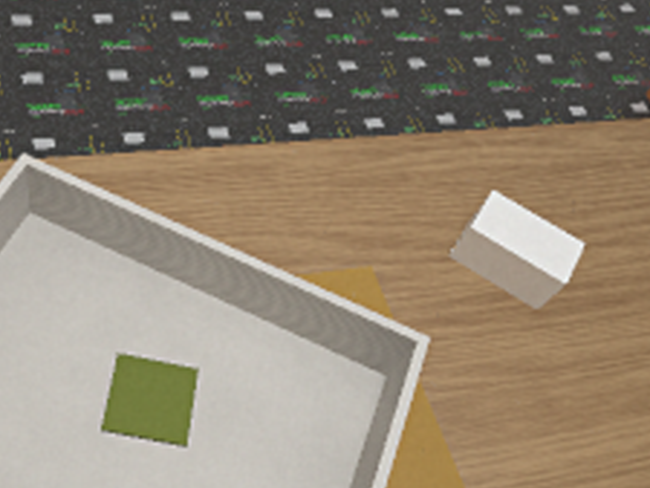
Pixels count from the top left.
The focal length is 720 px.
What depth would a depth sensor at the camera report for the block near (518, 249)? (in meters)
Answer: 0.519
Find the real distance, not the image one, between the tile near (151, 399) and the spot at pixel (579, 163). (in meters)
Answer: 0.417
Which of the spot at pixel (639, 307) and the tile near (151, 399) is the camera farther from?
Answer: spot at pixel (639, 307)
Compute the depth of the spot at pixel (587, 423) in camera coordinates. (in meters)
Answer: 0.493
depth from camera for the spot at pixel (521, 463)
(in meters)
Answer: 0.459
